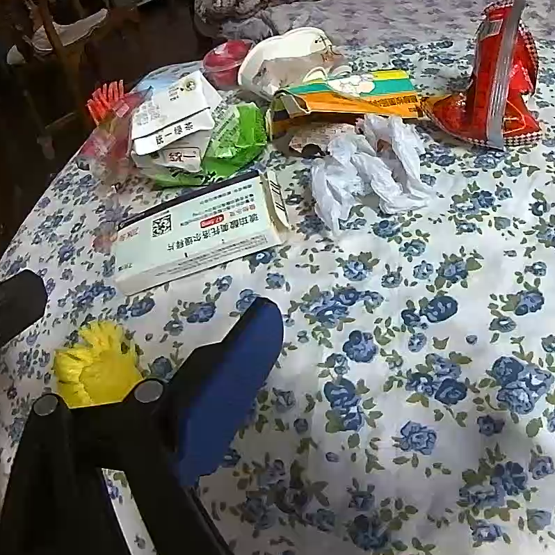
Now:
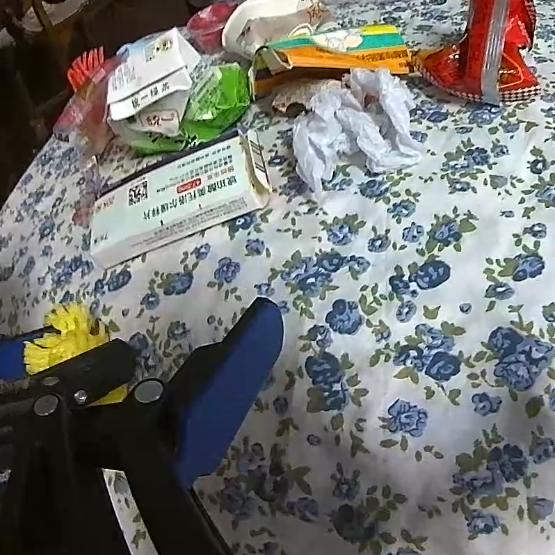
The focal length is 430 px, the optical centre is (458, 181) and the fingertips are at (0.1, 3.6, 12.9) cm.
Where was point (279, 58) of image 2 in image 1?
[297, 103]
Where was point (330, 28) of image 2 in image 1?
[344, 73]
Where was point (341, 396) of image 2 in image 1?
[357, 418]
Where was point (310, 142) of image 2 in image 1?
[328, 184]
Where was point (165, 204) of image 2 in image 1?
[189, 237]
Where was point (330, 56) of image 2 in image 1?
[345, 102]
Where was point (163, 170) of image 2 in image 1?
[186, 205]
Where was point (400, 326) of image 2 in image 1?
[411, 355]
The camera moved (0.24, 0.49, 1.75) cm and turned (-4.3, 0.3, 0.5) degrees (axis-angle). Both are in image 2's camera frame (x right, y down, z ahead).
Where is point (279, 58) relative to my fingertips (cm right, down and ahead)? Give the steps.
Match in image 1: (297, 103)
Lens distortion: too large to triangulate
Depth ~ 21.0 cm
Right of the camera ~ -9.6 cm
Down from the camera ~ -6.6 cm
Offset = (right, down, depth) - fingertips = (-9.6, -6.6, 21.0) - (0.1, 3.6, 12.9) = (-9.7, -10.2, 8.1) cm
Between the fingers? no
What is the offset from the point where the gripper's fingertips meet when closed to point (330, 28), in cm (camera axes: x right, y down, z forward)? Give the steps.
Match in image 1: (344, 73)
Lens distortion: too large to triangulate
Depth ~ 29.4 cm
Right of the camera ~ -9.5 cm
Down from the camera ~ -11.3 cm
Offset = (right, down, depth) - fingertips = (-9.5, -11.3, 29.4) - (0.1, 3.6, 12.9) = (-9.6, -14.9, 16.5) cm
Between the fingers? no
